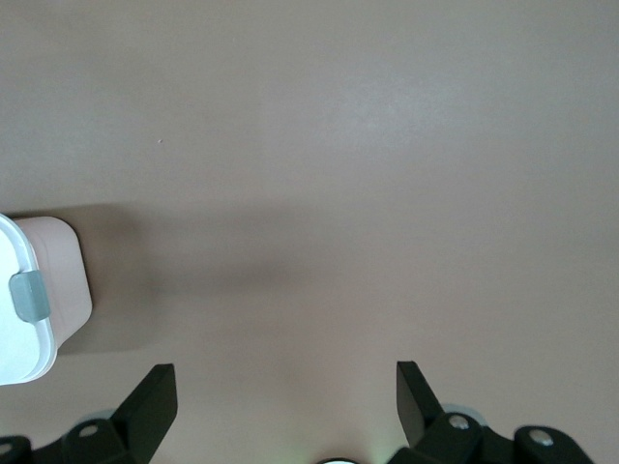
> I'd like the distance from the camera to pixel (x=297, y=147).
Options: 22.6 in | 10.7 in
22.6 in
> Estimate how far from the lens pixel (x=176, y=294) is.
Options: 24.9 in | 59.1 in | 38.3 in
24.9 in
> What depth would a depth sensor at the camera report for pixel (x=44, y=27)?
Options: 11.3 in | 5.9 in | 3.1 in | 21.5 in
21.5 in
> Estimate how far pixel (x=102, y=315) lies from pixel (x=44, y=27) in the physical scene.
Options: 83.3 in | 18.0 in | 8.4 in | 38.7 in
18.0 in
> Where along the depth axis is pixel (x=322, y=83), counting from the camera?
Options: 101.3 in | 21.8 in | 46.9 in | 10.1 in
21.8 in
